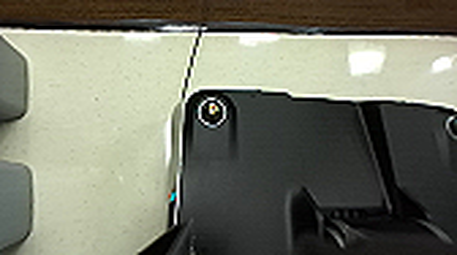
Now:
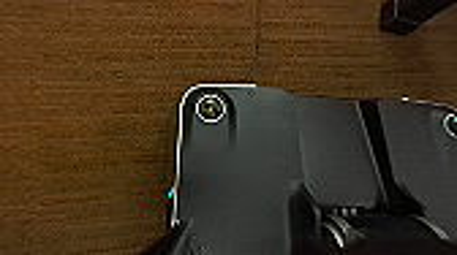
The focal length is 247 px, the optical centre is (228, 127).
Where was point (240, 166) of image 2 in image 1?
[242, 171]
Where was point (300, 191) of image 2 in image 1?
[302, 195]
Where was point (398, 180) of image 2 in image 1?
[400, 184]
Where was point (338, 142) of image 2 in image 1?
[340, 146]
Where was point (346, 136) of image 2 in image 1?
[348, 140]
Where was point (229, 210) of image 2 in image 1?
[231, 214]
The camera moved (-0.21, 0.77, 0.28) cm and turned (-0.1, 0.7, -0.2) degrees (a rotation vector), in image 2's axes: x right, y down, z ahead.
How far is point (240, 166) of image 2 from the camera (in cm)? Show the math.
Match in image 1: (242, 171)
Lens distortion: small
Without the rotation = (242, 171) rotated by (0.1, -0.7, 0.2) degrees = (239, 171)
Disparity in y = 171 - 166 = 5 px, too small to triangulate
Depth ~ 44.5 cm
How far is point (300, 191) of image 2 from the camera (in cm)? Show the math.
Match in image 1: (302, 195)
Lens distortion: small
Without the rotation = (302, 195) rotated by (0.1, -0.7, 0.2) degrees = (298, 195)
Disparity in y = 195 - 191 = 4 px, too small to triangulate
Depth ~ 44.3 cm
